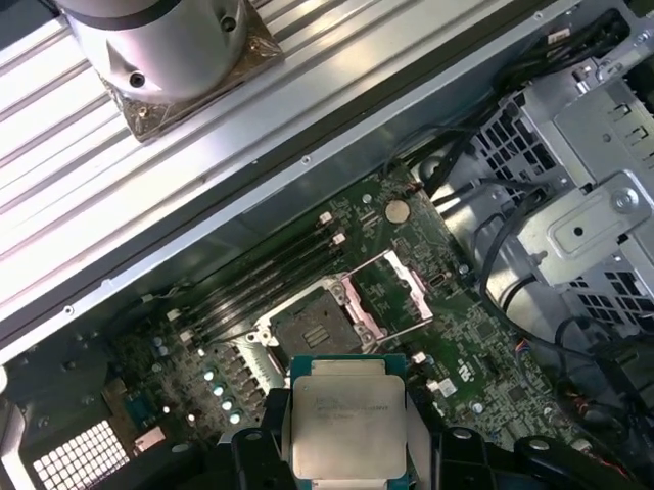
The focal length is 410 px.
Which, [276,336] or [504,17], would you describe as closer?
[504,17]

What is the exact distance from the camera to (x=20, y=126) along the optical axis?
0.38m

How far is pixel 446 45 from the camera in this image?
202 mm

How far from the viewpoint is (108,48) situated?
311 mm

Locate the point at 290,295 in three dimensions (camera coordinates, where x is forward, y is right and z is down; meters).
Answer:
(0.341, -0.028, 0.039)

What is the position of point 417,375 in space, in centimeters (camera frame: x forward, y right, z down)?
(32.5, 7.5, 10.1)

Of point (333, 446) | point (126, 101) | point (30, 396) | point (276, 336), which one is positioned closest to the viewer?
point (333, 446)

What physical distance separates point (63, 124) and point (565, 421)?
51.8 cm

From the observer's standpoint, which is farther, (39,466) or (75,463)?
(75,463)

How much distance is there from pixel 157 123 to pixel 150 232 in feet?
0.71

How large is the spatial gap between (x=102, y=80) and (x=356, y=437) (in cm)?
38.8

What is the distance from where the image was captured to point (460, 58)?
0.661 ft

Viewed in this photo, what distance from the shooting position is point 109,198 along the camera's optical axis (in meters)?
0.37

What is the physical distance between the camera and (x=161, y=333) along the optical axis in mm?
342

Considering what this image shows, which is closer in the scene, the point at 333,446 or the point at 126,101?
the point at 333,446

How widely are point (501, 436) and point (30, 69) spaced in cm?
54.2

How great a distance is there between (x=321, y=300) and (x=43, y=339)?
19.6cm

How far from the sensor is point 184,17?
298 millimetres

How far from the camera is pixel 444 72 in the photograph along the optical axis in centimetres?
20.1

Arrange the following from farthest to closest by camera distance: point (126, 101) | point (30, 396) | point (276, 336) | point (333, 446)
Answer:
point (126, 101), point (276, 336), point (30, 396), point (333, 446)

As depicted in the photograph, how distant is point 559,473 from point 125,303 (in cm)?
26.7

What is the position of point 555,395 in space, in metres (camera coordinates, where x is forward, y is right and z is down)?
(0.325, 0.187, 0.118)

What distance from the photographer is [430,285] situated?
32.9 centimetres
